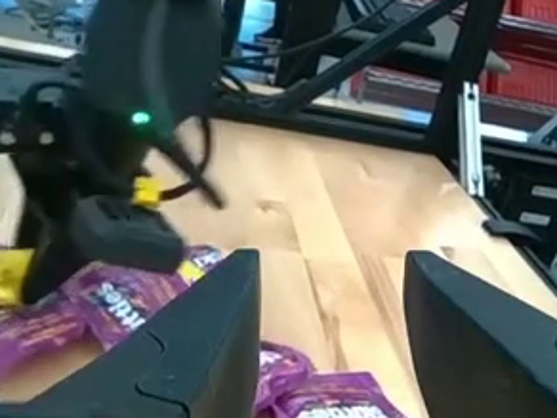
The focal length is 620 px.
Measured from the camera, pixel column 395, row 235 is 24 inches away.
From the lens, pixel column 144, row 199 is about 14 inches away.
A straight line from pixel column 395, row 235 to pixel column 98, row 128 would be 14 inches long.
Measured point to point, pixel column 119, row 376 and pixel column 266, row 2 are 48 inches apart.
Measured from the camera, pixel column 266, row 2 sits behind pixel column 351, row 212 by 23 inches.
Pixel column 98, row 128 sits 12 inches from the camera.
